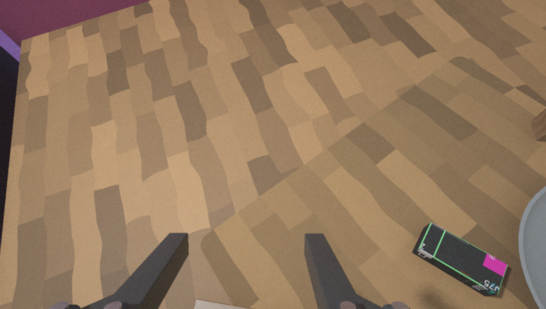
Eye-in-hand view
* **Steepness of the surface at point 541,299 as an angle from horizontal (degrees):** 35
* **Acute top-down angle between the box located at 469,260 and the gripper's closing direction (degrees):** 35
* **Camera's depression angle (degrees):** 61
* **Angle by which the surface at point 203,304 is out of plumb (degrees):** 90
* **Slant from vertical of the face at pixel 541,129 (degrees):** 0
